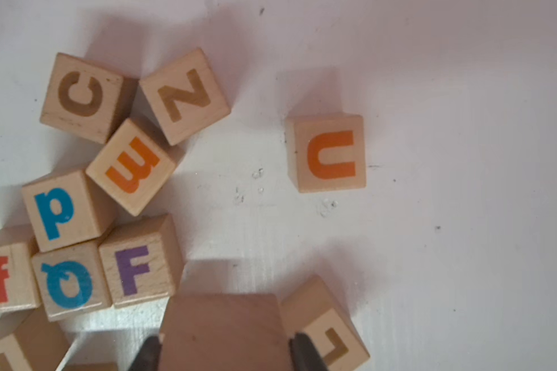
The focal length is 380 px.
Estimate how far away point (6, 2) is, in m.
0.187
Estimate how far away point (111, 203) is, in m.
0.187
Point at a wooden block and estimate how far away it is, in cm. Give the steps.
Location: (92, 93)
Endpoints: (76, 135), (99, 64)
Size in pixels = sqrt((99 - 76)**2 + (135 - 64)**2) = 75 px
Actual size ~ 3.0 cm
Depth = focal length * actual size / size in pixels = 380 * 3.0 / 75 = 15.2 cm
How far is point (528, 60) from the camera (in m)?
0.190
